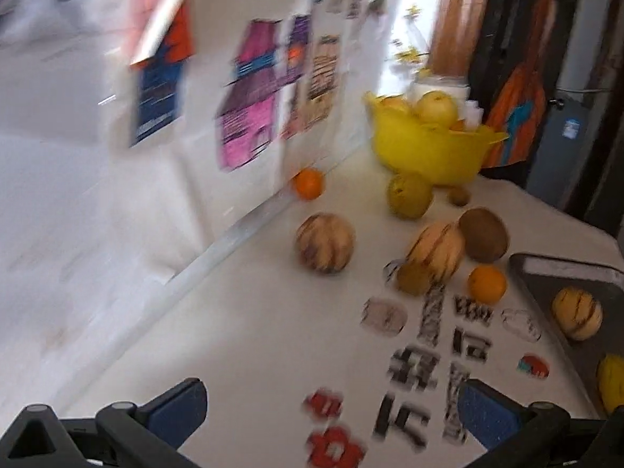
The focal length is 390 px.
Suppose the image is cut down the middle and the two halves trade places. Would the yellow-green apple then sit in the right-hand half?
no
If the kiwi tows the round striped melon behind it, which way is the pair heading in the image, left or right?
right
To centre the kiwi, which direction would be productive to pan, right or left?
right
